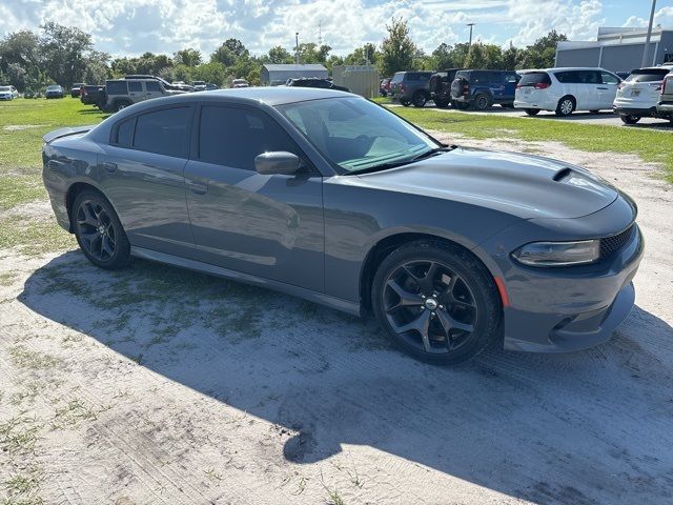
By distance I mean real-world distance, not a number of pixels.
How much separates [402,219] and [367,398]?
1020 millimetres

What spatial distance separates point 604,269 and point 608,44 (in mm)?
56469

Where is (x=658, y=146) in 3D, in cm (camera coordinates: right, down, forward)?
(659, -216, 1088)

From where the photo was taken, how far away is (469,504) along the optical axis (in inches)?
87.9

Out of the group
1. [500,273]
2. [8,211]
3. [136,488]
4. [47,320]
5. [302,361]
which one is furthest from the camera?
[8,211]

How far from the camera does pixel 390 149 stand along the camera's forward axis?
386 cm

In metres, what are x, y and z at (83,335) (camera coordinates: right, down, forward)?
(-1.79, 0.58, 3.77)

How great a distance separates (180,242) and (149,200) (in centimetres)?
43

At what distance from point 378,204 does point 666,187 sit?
20.0 ft

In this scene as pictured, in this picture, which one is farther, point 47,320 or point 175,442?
point 47,320

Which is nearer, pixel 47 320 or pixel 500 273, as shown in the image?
pixel 500 273

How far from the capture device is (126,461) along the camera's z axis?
255 centimetres

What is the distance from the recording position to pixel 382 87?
38938 millimetres

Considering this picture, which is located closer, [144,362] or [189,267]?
[144,362]

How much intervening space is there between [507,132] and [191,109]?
12.3 metres

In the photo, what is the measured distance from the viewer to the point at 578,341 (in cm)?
286

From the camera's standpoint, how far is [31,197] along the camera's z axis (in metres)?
7.97

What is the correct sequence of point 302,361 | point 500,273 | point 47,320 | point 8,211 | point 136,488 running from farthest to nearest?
point 8,211
point 47,320
point 302,361
point 500,273
point 136,488

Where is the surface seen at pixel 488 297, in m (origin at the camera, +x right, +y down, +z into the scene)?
(0.83, 0.24, 2.89)

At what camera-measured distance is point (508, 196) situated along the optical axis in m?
2.99

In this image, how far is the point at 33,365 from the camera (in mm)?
3400

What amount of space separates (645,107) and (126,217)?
14853 mm

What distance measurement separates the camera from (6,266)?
5.17 m
